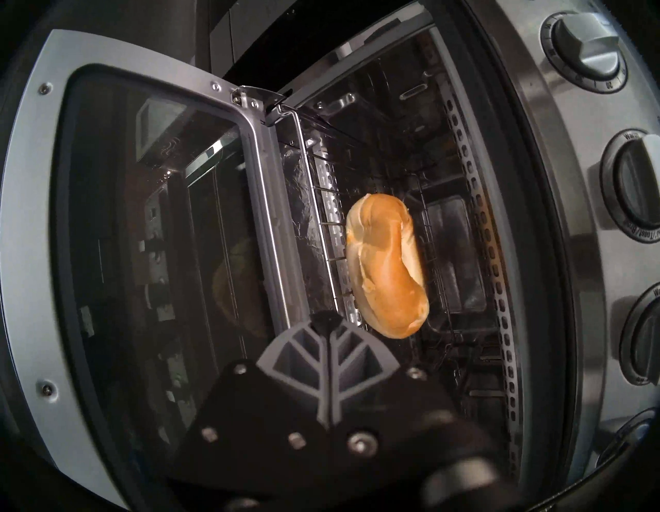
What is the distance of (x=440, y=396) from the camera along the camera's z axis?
6.5 centimetres

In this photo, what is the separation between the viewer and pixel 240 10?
206 millimetres

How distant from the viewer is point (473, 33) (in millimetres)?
116

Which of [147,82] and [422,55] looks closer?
[147,82]

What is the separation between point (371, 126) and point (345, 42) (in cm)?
9.2

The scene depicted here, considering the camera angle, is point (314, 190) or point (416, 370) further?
point (314, 190)

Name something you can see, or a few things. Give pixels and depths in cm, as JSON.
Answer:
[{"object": "rack", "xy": [331, 228], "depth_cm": 27.8}, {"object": "bagel", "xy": [387, 264], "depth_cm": 15.4}]

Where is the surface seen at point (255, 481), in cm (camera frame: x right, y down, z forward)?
(-1.4, 4.5, 4.1)

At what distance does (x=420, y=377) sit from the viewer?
7.2 centimetres

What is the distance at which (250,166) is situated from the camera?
207 mm

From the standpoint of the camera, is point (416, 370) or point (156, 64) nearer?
point (416, 370)

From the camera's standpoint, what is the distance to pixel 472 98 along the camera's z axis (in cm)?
12.8

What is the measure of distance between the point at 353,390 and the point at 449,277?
1.352 ft

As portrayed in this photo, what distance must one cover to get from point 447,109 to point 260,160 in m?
0.163

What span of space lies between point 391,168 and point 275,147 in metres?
0.236

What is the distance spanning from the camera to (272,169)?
0.213 m

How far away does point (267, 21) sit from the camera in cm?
18.2

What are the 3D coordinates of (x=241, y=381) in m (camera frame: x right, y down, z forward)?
(-0.025, 0.039, 0.070)
